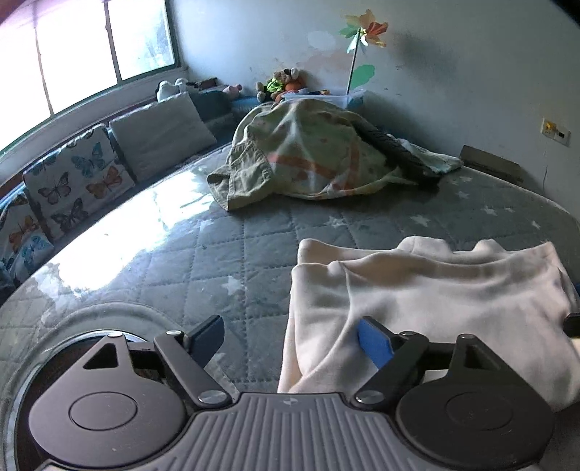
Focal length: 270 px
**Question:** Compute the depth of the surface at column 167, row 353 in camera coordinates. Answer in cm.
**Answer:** 8.4cm.

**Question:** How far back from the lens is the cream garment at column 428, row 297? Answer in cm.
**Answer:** 18.0cm or so.

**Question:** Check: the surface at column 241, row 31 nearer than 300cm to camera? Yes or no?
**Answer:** yes

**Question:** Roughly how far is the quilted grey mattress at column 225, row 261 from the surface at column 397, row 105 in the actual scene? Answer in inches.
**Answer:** ~60.4in

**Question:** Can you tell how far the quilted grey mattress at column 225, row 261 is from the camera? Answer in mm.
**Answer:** About 265mm.

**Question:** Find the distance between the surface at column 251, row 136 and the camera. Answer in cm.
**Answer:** 34.9cm or so.

